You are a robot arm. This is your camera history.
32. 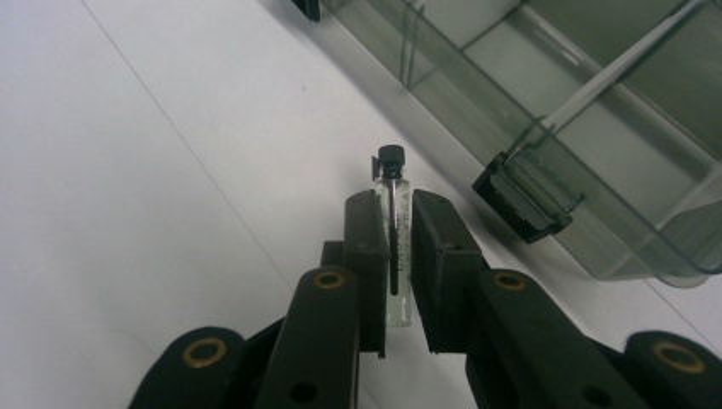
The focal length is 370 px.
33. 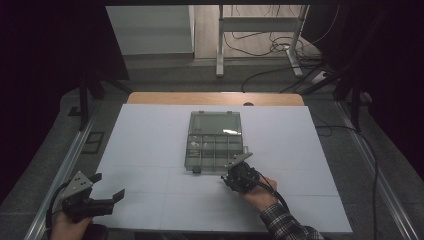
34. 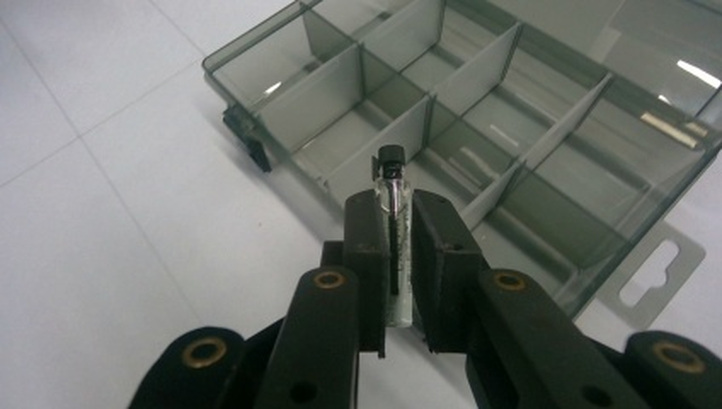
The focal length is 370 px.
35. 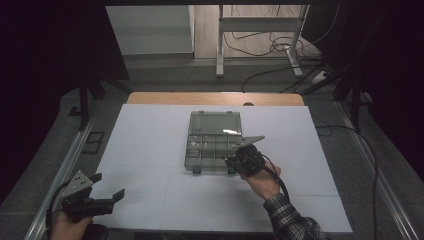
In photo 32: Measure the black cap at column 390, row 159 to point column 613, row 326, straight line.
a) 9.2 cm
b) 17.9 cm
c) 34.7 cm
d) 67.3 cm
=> a) 9.2 cm
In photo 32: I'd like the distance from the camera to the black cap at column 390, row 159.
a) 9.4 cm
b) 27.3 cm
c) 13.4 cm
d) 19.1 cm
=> a) 9.4 cm
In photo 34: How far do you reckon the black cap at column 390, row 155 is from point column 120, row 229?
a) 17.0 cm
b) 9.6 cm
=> a) 17.0 cm
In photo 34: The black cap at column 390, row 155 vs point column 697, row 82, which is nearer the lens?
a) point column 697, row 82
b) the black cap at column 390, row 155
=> b) the black cap at column 390, row 155
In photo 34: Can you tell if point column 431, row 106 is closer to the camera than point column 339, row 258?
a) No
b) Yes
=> a) No
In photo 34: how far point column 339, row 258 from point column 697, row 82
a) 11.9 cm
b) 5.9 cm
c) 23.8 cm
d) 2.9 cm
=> c) 23.8 cm
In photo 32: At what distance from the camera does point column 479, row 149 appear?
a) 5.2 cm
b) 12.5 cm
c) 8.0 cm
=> b) 12.5 cm
